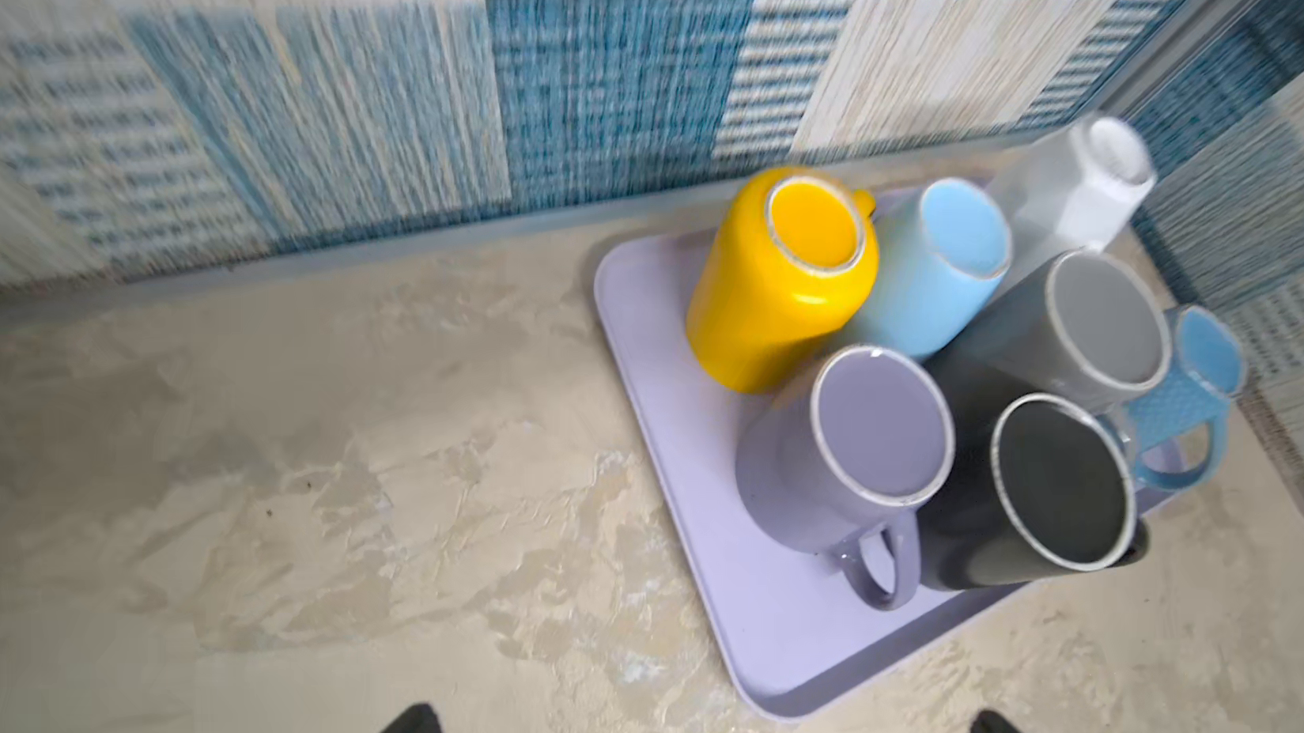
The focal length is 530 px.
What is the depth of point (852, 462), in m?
0.23
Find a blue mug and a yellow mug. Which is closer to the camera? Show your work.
Blue mug: pixel (947, 239), depth ≈ 26.7 cm
Yellow mug: pixel (788, 274), depth ≈ 24.0 cm
Depths: 24.0 < 26.7
Answer: yellow mug
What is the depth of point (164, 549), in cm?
23.1
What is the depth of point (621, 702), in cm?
26.0
